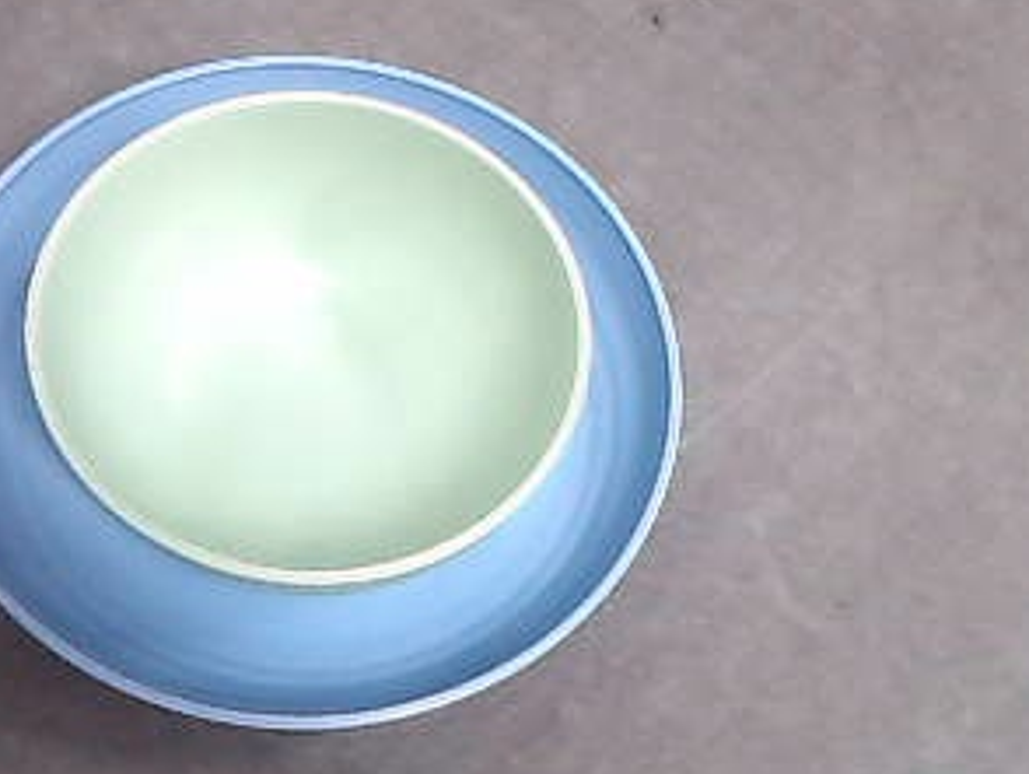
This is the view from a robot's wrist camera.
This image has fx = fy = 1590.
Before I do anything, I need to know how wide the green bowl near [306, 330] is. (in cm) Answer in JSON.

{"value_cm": 14.3}

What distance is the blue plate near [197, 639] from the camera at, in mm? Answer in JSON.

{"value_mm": 397}

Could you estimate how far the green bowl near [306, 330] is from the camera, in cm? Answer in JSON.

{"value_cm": 45.5}

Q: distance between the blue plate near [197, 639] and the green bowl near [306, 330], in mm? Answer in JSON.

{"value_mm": 105}

